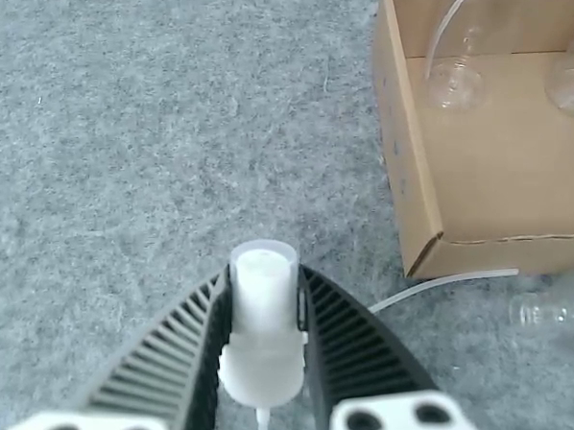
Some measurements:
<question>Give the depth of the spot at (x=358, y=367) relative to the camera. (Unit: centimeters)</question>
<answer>9cm.</answer>
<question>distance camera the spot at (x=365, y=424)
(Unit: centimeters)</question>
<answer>8cm.</answer>
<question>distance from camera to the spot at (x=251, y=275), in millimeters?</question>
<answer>124mm.</answer>
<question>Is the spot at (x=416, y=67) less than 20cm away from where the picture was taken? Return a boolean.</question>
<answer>False</answer>
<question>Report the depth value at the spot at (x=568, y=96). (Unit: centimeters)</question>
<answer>31cm.</answer>
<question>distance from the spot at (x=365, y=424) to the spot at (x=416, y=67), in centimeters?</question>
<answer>30cm.</answer>
